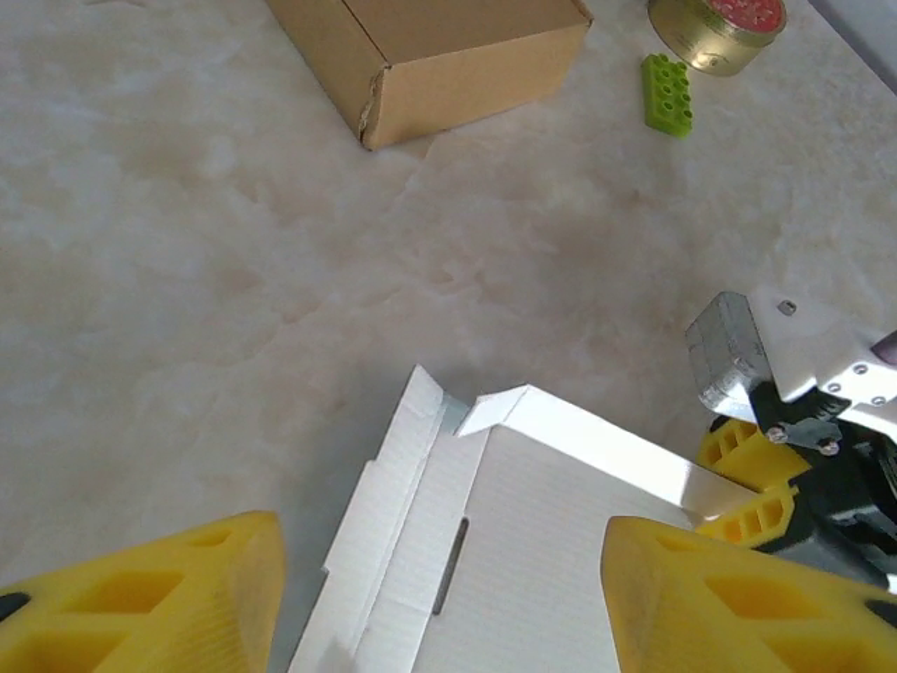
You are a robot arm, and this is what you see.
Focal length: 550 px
Which direction, left or right, do you sweep the green brick at pixel (665, 80) to get it closer to the gripper, as the camera sees it? left
Would a small pan to the right move the green brick at pixel (665, 80) closer to the edge of the picture? no
